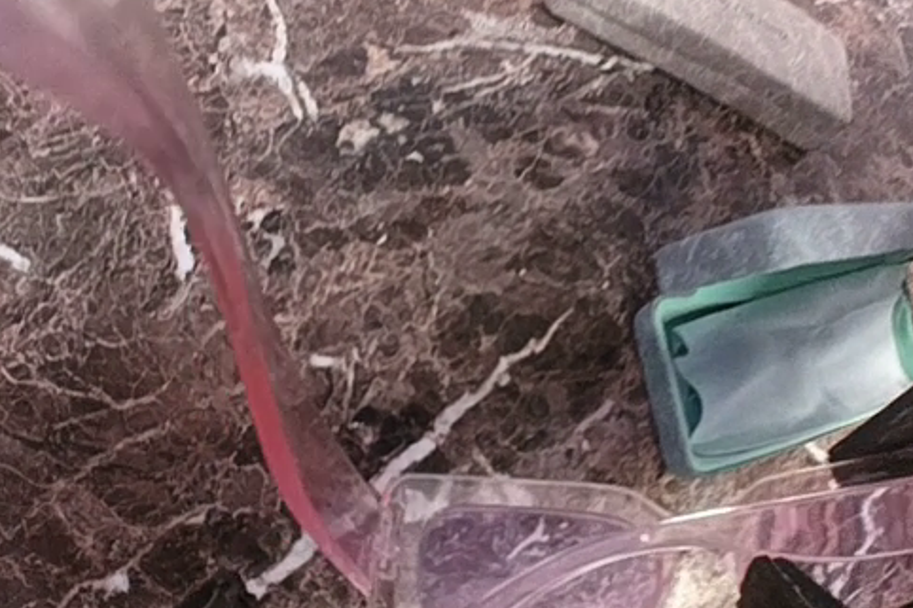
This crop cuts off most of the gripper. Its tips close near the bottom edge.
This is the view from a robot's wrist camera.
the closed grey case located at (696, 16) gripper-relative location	3.4 inches right / 3.1 inches up / 8.8 inches forward
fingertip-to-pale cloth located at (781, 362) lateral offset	4.5 inches right
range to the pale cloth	9.5 inches
